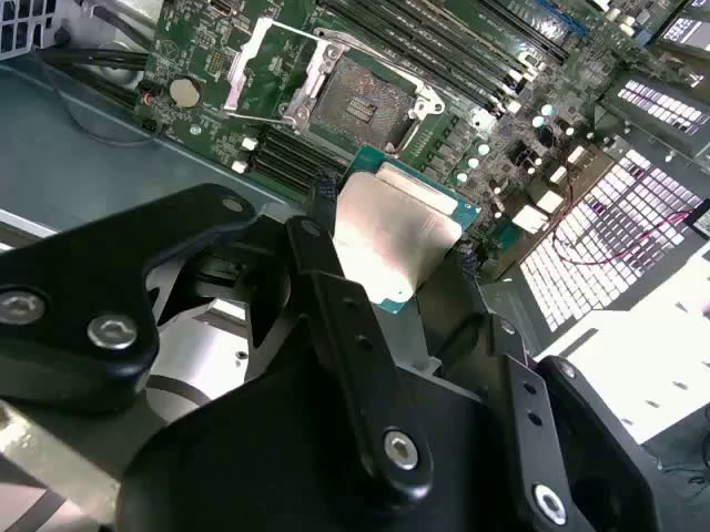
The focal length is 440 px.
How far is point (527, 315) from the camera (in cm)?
30.8
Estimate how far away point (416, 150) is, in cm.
32.9
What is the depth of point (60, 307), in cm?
6.2
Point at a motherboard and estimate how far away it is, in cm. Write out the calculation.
Pixel: (477, 93)
Edge pixels: (158, 124), (592, 124)
Size in the image = 592 - 158 = 434 px
Physical size ≈ 31.6 cm
Depth = focal length × physical size / size in the image = 440 × 31.6 / 434 = 32.0 cm
